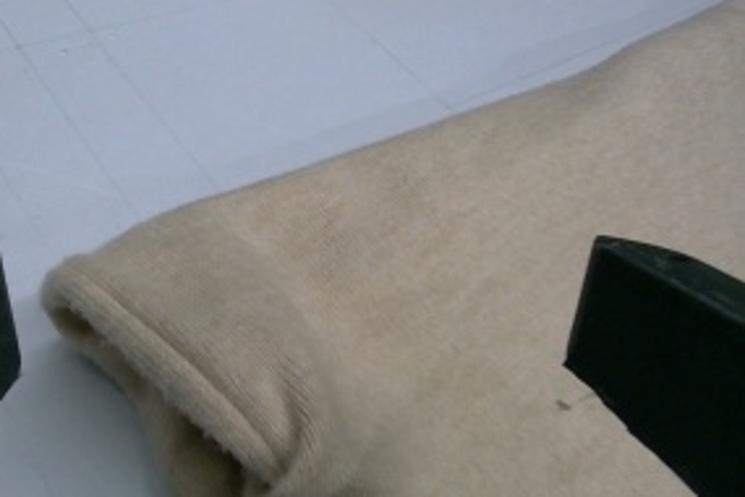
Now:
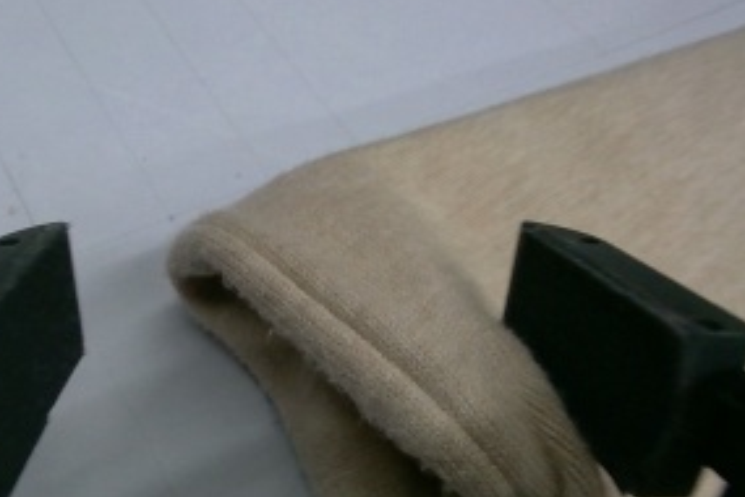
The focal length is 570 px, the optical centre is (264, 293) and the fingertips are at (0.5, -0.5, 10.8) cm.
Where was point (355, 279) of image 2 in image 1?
[168, 299]
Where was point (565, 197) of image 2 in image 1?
[371, 231]
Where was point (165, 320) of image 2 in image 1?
[52, 351]
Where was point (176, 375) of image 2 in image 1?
[62, 405]
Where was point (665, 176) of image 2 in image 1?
[451, 210]
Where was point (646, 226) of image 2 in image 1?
[435, 250]
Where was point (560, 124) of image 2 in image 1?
[374, 172]
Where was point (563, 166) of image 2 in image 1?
[371, 206]
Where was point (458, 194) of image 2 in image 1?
[284, 233]
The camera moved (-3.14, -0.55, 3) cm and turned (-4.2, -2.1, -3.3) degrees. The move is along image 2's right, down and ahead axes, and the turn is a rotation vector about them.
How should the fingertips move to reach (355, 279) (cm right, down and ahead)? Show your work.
Match in image 1: (168, 299)
Lens distortion: small
Corrected for the turn = (168, 299) rotated by (4.2, 2.1, 3.3) degrees = (190, 252)
Disparity in x = 190 - 355 = -165 px
Pixels from centre = 190 - 264 = -74 px
Depth = (focal length * move right - pixels from centre * move ahead) / disparity = (570 * (-3.14) - (-74) * 3) / (-165) = (-1789.8 - (-222)) / (-165) = -1567.8 / (-165) = 9.5 cm
Right of the camera = (x - centre x) * depth / focal length = (355 - 264) * 9.5 / 570 = 1.5 cm
Down from the camera = (y - centre y) * depth / focal length = (279 - 293) * 9.5 / 570 = -0.2 cm
Offset = (right, down, depth) - fingertips = (1.5, -0.2, 9.5) - (0.5, -0.5, 10.8) = (1.0, 0.3, -1.3) cm
Between the fingers? yes
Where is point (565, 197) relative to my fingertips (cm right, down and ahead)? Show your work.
Match in image 1: (371, 231)
Lens distortion: small
Corrected for the turn = (371, 231) rotated by (4.2, 2.1, 3.3) degrees = (399, 195)
Disparity in x = 399 - 565 = -166 px
Pixels from centre = 399 - 264 = 135 px
Depth = (focal length * move right - pixels from centre * move ahead) / disparity = (570 * (-3.14) - 135 * 3) / (-166) = (-1789.8 - 405) / (-166) = -2194.8 / (-166) = 13.2 cm
Right of the camera = (x - centre x) * depth / focal length = (565 - 264) * 13.2 / 570 = 7.0 cm
Down from the camera = (y - centre y) * depth / focal length = (197 - 293) * 13.2 / 570 = -2.2 cm
Offset = (right, down, depth) - fingertips = (7.0, -2.2, 13.2) - (0.5, -0.5, 10.8) = (6.5, -1.7, 2.4) cm
Between the fingers? no
